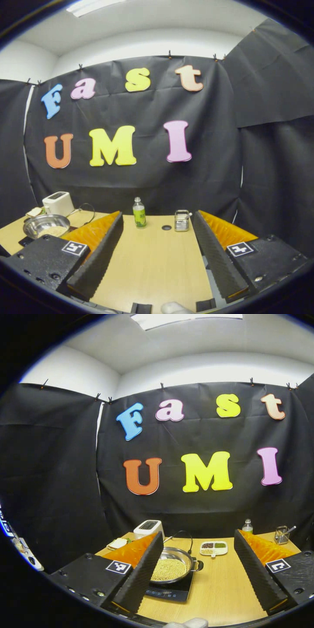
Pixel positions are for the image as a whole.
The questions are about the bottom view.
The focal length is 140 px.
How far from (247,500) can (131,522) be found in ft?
3.092

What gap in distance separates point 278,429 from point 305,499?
693 millimetres

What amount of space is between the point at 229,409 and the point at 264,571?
112.5 cm

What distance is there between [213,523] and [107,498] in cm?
92.4

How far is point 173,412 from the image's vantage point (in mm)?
1023

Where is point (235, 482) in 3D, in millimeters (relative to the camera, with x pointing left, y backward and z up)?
(-533, -847, -93)

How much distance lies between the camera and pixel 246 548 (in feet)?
0.274

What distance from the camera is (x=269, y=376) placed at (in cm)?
70.6

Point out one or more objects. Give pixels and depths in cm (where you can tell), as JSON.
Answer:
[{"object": "snack tray", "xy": [213, 548], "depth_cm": 63.4}, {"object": "white toaster", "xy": [148, 528], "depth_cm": 77.3}, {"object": "table", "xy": [219, 593]}, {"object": "pot", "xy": [169, 568], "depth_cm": 47.6}, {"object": "sandwich", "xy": [117, 543], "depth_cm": 75.4}, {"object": "induction cooktop", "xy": [171, 591]}]

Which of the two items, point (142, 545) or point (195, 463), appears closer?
point (142, 545)

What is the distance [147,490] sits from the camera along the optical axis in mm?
1075

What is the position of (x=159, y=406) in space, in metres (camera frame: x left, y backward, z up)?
(0.012, -1.066, 0.611)

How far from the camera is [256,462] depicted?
78.4 centimetres

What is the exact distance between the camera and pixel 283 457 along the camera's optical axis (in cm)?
69.1

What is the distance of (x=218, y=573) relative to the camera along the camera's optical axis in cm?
42.0

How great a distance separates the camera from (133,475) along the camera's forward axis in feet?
3.681

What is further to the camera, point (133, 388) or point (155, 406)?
point (133, 388)
